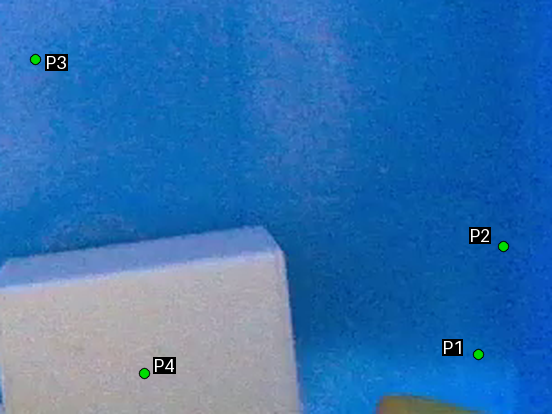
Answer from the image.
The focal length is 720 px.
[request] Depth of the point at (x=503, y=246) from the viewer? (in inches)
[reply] 4.4
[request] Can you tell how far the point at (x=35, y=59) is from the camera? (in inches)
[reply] 3.8
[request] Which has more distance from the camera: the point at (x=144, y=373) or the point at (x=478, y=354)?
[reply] point at (x=478, y=354)
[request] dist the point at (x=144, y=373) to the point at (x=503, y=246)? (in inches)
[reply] 2.2
